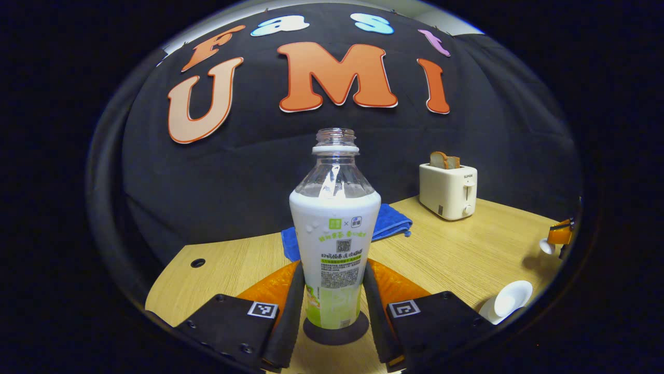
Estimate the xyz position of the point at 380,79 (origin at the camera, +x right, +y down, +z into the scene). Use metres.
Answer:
(0.156, -0.400, 0.406)

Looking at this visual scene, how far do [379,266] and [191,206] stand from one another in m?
0.518

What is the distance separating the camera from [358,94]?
0.404 m

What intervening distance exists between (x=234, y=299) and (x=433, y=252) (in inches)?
13.60

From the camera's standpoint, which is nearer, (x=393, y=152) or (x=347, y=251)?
(x=347, y=251)

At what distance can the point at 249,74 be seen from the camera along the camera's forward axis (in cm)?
30.7

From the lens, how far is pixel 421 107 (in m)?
0.469

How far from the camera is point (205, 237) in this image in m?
0.395

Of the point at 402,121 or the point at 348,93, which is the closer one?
the point at 348,93

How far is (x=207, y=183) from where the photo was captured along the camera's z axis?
364mm

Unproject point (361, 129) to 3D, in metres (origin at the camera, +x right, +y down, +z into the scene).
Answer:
(0.086, -0.196, 0.443)

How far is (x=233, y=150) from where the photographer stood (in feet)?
1.204

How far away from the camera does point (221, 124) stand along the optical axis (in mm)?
333

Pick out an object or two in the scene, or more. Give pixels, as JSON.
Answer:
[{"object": "dark round coaster", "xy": [335, 332]}, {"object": "teacup", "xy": [514, 297]}]

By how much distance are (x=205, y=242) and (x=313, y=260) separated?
20.51 inches

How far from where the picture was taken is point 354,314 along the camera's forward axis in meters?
0.118

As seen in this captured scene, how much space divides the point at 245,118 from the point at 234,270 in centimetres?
42.2

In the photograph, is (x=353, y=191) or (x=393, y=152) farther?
(x=393, y=152)
